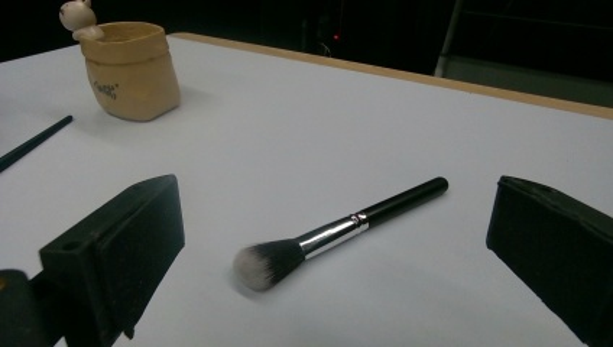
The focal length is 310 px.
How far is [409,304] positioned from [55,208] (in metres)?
0.233

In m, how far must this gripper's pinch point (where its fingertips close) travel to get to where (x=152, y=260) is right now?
0.061

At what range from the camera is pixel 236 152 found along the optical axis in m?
0.266

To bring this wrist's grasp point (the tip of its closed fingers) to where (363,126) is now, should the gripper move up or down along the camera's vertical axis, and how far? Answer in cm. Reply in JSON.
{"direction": "up", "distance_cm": 5.4}

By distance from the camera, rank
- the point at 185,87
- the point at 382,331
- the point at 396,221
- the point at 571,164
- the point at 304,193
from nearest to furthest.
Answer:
the point at 382,331 → the point at 396,221 → the point at 304,193 → the point at 571,164 → the point at 185,87

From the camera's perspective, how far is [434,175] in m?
0.239

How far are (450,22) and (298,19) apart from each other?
2.288 ft

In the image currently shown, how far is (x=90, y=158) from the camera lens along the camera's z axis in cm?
26.0

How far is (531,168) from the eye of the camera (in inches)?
9.71

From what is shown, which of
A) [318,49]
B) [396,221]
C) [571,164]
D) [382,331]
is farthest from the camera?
[318,49]

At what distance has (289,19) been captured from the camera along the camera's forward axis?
148.7cm

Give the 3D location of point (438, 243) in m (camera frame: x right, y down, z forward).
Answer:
(0.080, 0.041, 0.187)

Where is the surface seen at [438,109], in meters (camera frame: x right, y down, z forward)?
(0.142, -0.069, 0.331)

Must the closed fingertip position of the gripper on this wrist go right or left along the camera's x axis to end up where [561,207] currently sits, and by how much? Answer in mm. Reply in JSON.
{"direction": "right", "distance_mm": 49}

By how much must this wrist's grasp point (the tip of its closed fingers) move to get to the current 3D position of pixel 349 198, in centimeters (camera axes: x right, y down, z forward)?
(2.2, 0.9, 10.7)

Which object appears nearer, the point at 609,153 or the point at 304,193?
the point at 304,193

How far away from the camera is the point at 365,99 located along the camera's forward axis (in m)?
0.352

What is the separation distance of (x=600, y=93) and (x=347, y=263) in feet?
5.381

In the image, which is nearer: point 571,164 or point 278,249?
point 278,249

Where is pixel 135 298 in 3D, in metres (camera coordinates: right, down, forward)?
(-0.036, 0.027, 0.067)

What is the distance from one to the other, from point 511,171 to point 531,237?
7.77 inches

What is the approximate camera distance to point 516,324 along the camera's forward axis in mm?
147

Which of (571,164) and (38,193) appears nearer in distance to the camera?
(38,193)

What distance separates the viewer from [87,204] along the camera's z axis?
21.5cm

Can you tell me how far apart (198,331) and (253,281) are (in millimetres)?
33

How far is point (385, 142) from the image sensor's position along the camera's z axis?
0.279 meters

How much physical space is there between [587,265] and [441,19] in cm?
169.5
